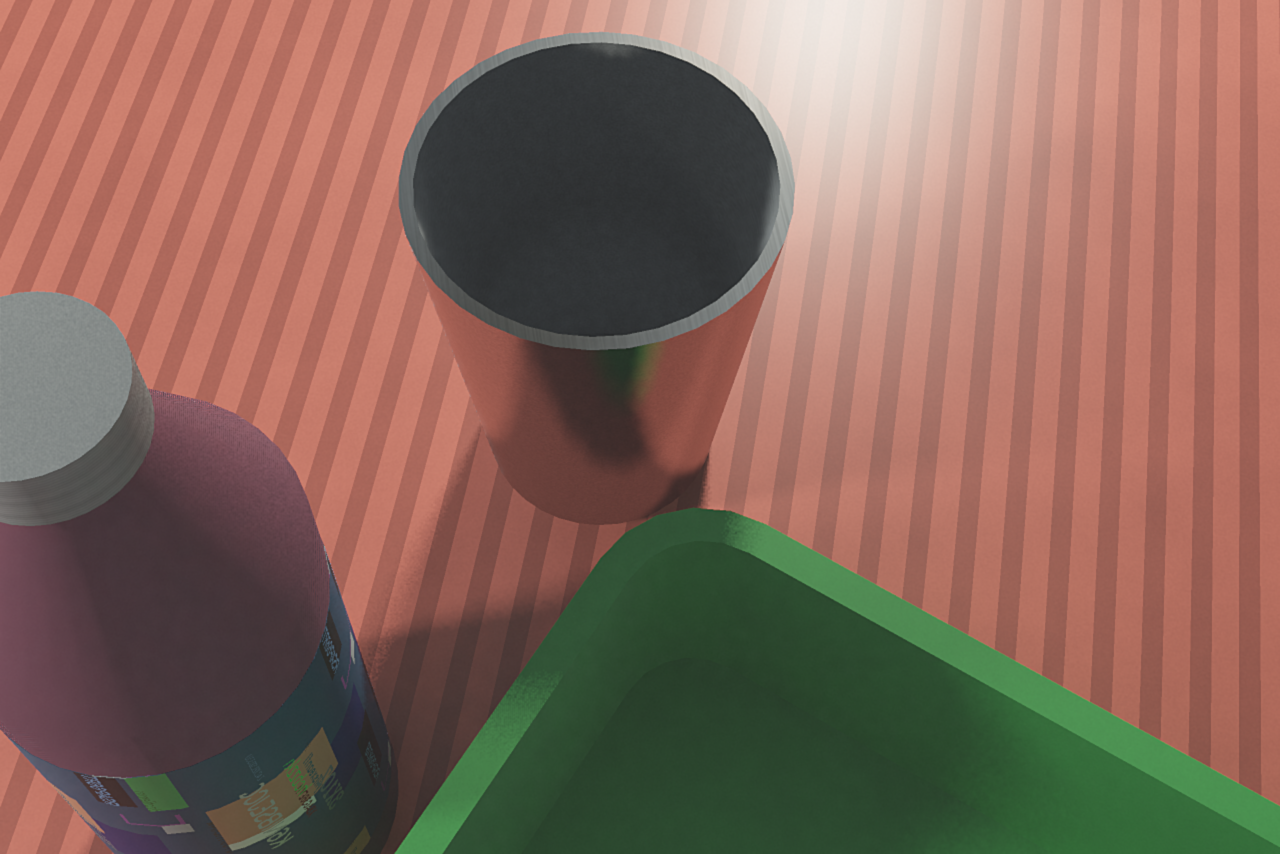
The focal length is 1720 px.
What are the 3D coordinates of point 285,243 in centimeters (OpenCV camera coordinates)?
(-9.6, -4.9, 46.5)

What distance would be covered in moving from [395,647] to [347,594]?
0.018m

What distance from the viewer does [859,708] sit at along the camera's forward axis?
0.379 meters

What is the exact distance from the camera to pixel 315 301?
45.6 centimetres

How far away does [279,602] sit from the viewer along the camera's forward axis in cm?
27.2

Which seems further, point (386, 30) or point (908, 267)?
point (386, 30)

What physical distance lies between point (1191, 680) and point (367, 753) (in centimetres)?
19.4

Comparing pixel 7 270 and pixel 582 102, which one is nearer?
pixel 582 102

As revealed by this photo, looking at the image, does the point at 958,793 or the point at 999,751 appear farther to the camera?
the point at 958,793

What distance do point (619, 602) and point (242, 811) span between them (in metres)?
0.084

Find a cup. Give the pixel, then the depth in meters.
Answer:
[597,244], 0.420 meters

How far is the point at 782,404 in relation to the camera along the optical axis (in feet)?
1.450

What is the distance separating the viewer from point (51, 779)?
29.6cm

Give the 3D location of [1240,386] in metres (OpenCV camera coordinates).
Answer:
(0.155, -0.010, 0.446)

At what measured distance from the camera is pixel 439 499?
16.83 inches

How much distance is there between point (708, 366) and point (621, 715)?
0.090m

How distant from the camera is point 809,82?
1.623 feet

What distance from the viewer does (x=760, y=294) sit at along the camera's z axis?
0.350 metres
